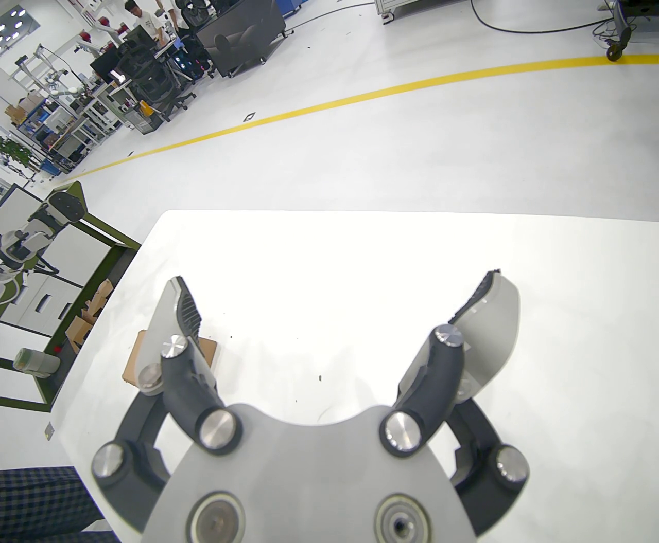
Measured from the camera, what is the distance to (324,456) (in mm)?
53

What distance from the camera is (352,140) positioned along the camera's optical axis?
153.2cm

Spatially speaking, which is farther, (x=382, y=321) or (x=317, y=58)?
(x=317, y=58)

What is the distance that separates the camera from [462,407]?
85mm

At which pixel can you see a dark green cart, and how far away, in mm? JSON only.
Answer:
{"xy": [76, 267], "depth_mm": 1237}

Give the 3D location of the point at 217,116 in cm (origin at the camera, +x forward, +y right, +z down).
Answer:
(275.1, -121.2, -168.5)

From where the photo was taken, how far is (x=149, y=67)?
312.8 cm

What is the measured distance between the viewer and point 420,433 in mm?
56

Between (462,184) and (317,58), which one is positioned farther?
(317,58)

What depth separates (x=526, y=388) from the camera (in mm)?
218

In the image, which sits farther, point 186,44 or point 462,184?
point 186,44

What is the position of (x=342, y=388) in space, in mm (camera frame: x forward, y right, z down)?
(292, 24, 153)

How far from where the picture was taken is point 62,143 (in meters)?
3.963

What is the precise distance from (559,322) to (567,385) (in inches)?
2.36

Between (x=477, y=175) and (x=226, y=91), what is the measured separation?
3.400 m

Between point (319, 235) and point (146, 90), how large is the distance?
444.6 cm

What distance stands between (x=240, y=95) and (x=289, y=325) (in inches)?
130.37

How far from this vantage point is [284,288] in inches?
15.75

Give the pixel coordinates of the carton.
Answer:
(134, 358)
